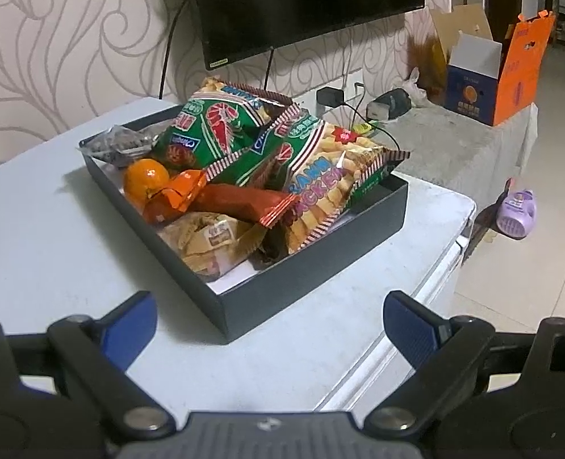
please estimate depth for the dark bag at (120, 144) 36.6 centimetres
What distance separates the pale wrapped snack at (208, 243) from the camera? 28.1 centimetres
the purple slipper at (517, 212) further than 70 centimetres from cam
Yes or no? Yes
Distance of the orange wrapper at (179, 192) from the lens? 32.2 centimetres
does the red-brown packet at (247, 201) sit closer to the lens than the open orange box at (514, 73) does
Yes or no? Yes
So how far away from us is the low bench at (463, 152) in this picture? 115.5 centimetres
